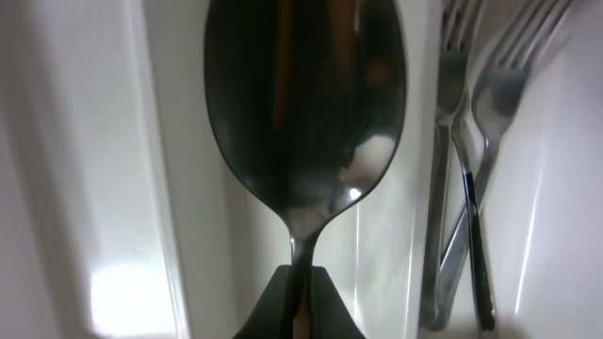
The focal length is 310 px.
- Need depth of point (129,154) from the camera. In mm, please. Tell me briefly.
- Looking through the camera, point (129,154) is about 159 millimeters away.
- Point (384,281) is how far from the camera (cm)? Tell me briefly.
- The camera sees point (384,281) at a depth of 18.2 centimeters.
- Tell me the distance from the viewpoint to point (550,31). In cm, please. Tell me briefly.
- Measured from the camera, point (550,31) is 14.8 centimeters away.
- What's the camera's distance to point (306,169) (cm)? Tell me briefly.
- Point (306,169) lies at roughly 8.9 centimeters from the camera.
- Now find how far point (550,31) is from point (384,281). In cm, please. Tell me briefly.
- Straight-line distance, point (384,281) to point (550,31): 15.6 centimeters.
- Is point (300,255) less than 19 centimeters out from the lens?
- Yes
